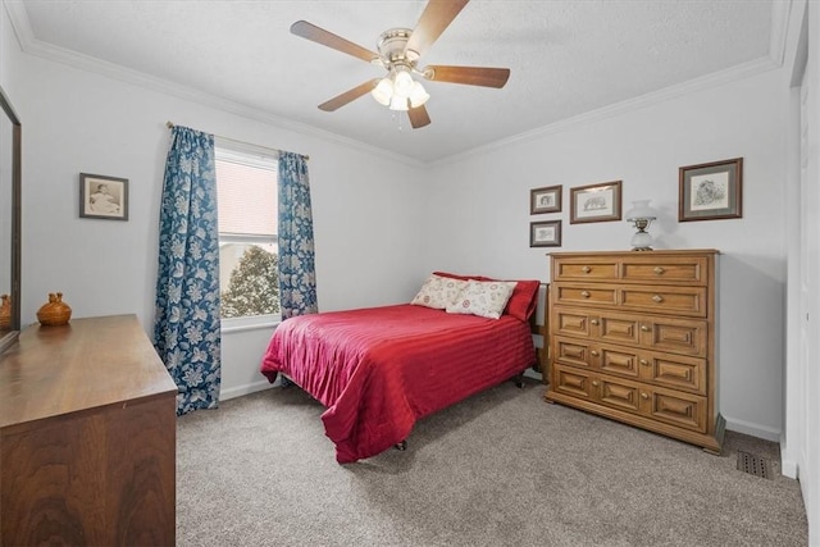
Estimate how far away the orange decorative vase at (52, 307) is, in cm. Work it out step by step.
Edges: (36, 312), (72, 312)
True size ≈ 20.0 cm
Apparent size = 72 - 36 = 36 px
Focal length ≈ 340 px
Depth = focal length × true size / apparent size = 340 × 20.0 / 36 = 188.9 cm
